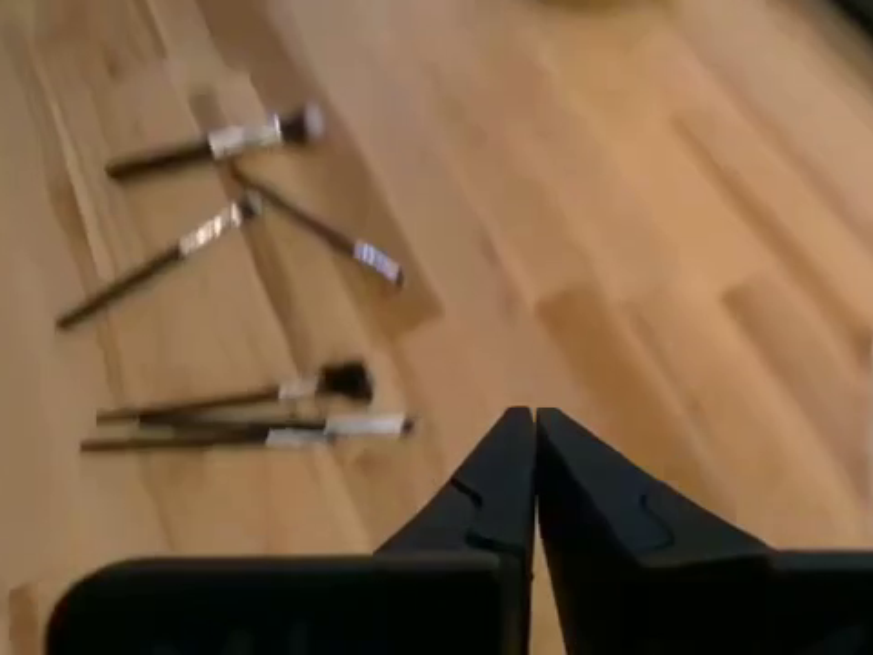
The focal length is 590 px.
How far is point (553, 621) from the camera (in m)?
0.276
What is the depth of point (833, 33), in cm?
37.9
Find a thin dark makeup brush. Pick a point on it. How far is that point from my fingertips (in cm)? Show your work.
Where the fingertips would meet: pixel (542, 429), depth: about 10.9 cm
Thin dark makeup brush: pixel (242, 210), depth: about 36.2 cm
Ahead = object depth - fingertip depth = 36.2 - 10.9 = 25.3 cm
Right of the fingertips: about -16.0 cm
Down from the fingertips: about -9.2 cm
Straight-line distance = sqrt(ahead^2 + right^2 + down^2) = sqrt(25.3^2 + (-16.0)^2 + (-9.2)^2) = 31.3 cm
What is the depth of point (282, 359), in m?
0.329
